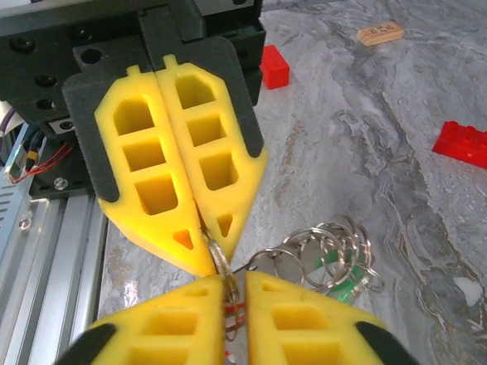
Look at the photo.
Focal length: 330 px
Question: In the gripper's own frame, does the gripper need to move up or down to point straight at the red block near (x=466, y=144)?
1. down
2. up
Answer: 1

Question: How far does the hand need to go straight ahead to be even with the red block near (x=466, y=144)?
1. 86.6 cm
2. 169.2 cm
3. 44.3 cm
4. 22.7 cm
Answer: 4

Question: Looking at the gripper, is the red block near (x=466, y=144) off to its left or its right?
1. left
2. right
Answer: 2

